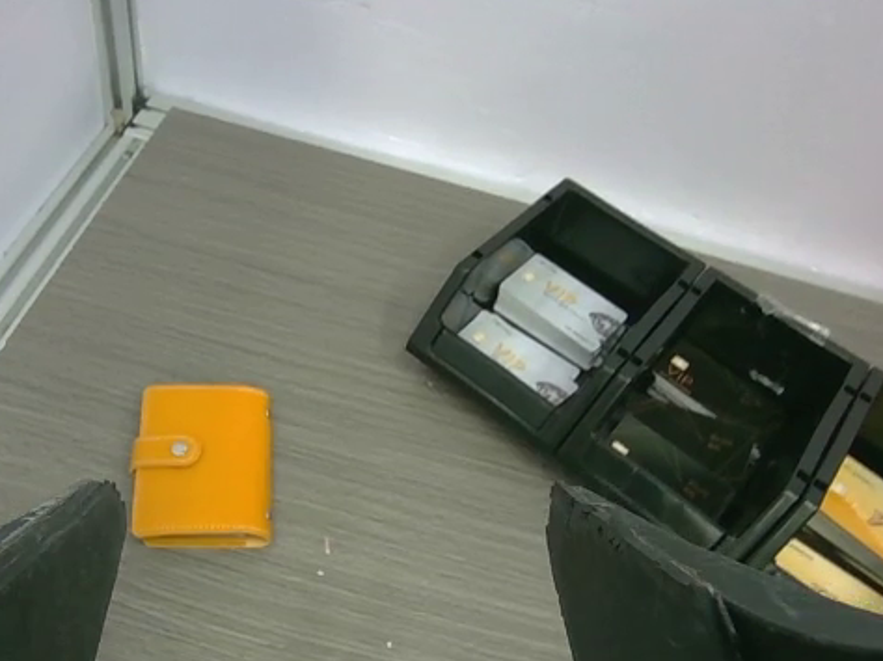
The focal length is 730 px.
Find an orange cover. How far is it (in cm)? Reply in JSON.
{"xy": [202, 449], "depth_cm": 42.8}
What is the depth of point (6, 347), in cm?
48.0
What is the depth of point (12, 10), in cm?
49.5
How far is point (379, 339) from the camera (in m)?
0.527
